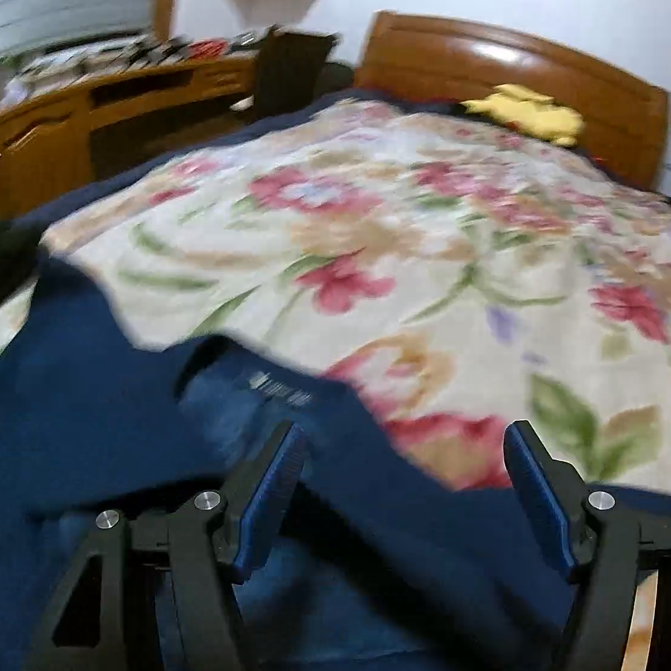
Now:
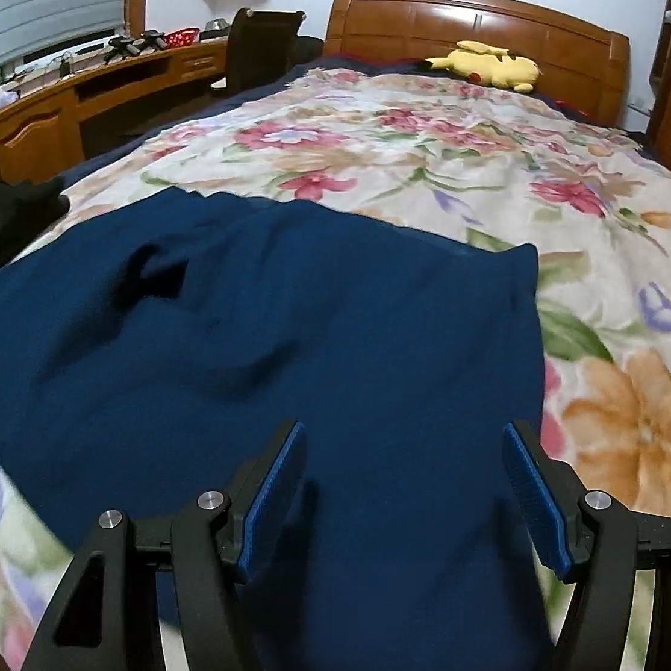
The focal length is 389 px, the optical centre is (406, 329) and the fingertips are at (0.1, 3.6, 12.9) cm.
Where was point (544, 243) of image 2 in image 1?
[614, 396]
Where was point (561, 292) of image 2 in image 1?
[634, 479]
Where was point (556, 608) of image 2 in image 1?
out of view
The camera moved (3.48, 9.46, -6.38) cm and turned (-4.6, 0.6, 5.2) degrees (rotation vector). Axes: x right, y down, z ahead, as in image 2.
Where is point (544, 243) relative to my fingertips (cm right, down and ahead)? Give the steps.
Match in image 1: (614, 396)
Lens distortion: too large to triangulate
Depth ≈ 33.3 cm
Right of the camera ≈ 12.5 cm
Down from the camera ≈ -7.9 cm
Offset = (right, down, depth) - fingertips = (12.5, -7.9, 33.3) - (0.1, 3.6, 12.9) = (12.4, -11.5, 20.4) cm
Would the fingertips close on that exact spot? no
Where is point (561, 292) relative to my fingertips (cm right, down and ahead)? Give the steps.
Match in image 1: (634, 479)
Lens distortion: too large to triangulate
Depth ≈ 27.1 cm
Right of the camera ≈ 11.4 cm
Down from the camera ≈ -2.8 cm
Offset = (right, down, depth) - fingertips = (11.4, -2.8, 27.1) - (0.1, 3.6, 12.9) = (11.3, -6.4, 14.2) cm
Would the fingertips close on that exact spot? no
